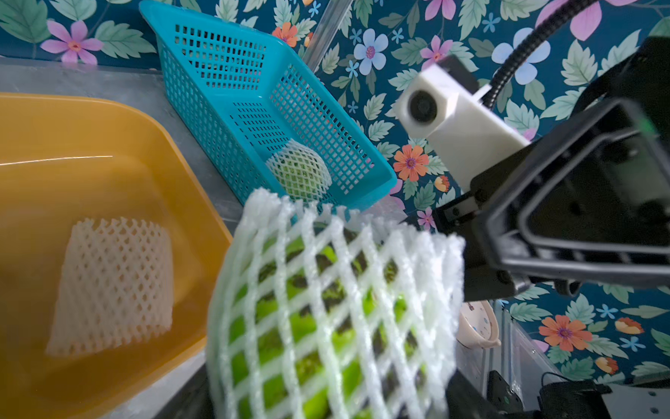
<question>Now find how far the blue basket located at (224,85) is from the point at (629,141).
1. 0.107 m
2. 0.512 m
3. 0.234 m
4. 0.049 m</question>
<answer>2</answer>
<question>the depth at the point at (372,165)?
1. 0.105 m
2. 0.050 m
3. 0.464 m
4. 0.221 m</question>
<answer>3</answer>
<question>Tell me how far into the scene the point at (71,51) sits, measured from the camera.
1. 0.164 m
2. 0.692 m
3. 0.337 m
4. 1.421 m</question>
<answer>3</answer>
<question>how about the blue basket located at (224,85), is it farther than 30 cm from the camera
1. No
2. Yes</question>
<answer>2</answer>
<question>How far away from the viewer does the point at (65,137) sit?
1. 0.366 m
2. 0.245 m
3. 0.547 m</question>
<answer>2</answer>
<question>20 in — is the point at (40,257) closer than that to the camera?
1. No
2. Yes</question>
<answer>2</answer>
